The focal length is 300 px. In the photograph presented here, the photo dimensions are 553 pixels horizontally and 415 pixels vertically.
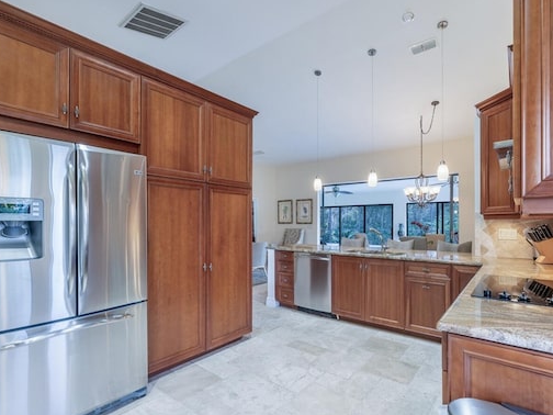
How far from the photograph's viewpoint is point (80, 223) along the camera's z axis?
6.19ft

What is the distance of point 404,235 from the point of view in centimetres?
903

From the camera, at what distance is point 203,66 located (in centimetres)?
367

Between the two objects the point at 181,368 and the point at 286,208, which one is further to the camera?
the point at 286,208

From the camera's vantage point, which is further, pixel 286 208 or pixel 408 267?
pixel 286 208

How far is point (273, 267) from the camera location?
4496 mm

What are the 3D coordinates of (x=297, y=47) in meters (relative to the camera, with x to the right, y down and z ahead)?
(0.25, -1.86, 3.48)

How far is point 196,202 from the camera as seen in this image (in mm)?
2669

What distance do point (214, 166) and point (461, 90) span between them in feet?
12.2

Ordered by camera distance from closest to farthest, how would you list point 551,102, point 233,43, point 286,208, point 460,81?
point 551,102
point 233,43
point 460,81
point 286,208

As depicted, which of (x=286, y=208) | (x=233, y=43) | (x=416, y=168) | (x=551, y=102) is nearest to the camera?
(x=551, y=102)

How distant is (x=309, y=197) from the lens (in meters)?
8.43

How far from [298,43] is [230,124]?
1312 millimetres

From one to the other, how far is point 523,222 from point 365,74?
99.7 inches

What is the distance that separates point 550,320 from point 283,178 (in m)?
8.11

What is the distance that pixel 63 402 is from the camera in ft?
5.84

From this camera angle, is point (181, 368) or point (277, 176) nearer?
point (181, 368)

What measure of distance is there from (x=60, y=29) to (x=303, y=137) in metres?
4.98

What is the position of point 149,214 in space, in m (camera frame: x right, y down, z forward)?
(-0.99, 0.06, 2.34)

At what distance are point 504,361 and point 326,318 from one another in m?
2.95

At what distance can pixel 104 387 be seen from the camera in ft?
6.44

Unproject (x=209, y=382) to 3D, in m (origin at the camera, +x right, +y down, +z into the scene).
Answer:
(-0.54, 1.40, 2.36)

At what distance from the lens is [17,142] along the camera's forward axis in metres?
1.66
